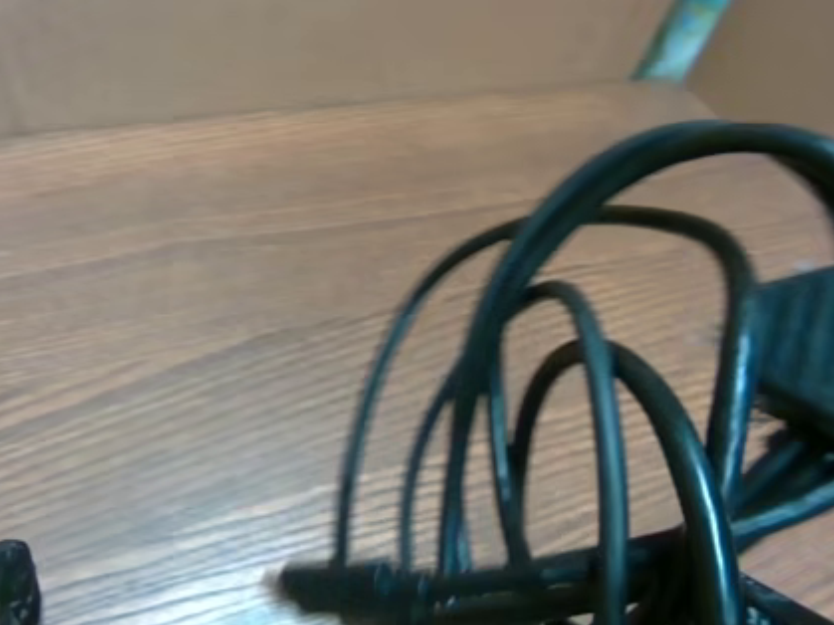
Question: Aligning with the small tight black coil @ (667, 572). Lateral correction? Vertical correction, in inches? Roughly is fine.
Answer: Right 2 inches, then up 0 inches

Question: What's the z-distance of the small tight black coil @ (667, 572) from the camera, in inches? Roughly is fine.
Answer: 4 inches

